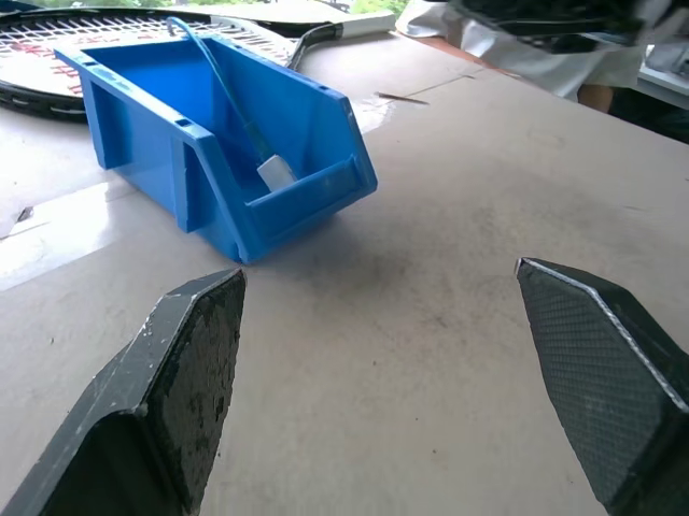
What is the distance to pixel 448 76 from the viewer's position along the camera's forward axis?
22.08 inches

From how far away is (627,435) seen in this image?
0.209 ft

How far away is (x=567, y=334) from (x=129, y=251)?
0.685 feet

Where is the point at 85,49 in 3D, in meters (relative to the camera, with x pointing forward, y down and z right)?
(0.234, -0.116, -0.144)

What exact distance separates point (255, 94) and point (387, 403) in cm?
20.6

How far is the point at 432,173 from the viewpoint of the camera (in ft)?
1.14

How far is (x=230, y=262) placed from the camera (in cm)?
22.6

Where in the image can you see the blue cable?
[222,81]

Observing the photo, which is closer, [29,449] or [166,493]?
[166,493]

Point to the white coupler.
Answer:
(275,172)

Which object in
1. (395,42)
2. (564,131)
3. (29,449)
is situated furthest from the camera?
(395,42)

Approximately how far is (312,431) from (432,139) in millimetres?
307

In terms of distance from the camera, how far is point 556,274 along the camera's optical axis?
8.5 cm

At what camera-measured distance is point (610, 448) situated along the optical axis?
67 mm

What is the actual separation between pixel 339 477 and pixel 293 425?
0.03 metres

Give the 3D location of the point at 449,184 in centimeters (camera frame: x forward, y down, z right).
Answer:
(33.8, -5.9, 8.3)

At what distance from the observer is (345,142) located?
0.25 m

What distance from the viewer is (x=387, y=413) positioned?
17.9 cm

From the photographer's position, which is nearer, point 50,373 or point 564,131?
point 50,373
